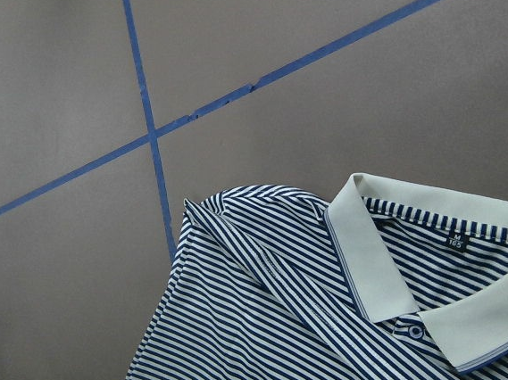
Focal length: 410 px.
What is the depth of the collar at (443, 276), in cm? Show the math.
True span ≈ 11.0 cm
Edge pixels: (432, 337), (460, 192)
Apparent span = √((460 − 432)² + (337 − 192)²) = 148 px
Distance = focal length × true span / apparent span = 410 × 11.0 / 148 = 30.5 cm
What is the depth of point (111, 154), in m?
0.471
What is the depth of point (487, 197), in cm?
30.5
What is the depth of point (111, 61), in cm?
49.6
